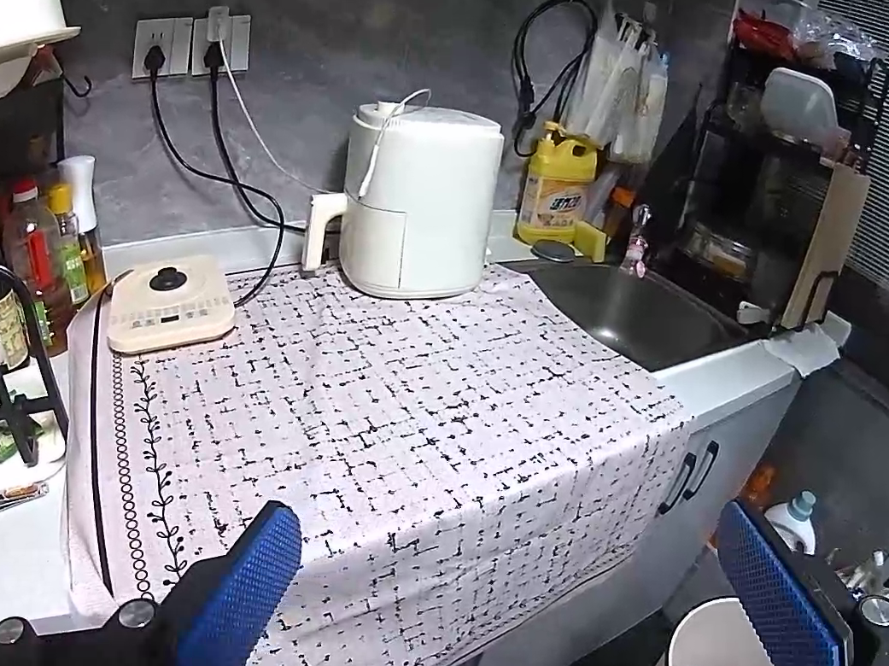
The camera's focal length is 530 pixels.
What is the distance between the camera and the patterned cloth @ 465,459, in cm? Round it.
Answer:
49 centimeters
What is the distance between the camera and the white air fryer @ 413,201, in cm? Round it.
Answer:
64 centimeters
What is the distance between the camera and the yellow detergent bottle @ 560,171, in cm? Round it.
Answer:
95 centimeters
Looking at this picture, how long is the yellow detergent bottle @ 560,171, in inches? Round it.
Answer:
9 inches
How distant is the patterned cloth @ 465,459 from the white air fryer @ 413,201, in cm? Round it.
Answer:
34 centimeters
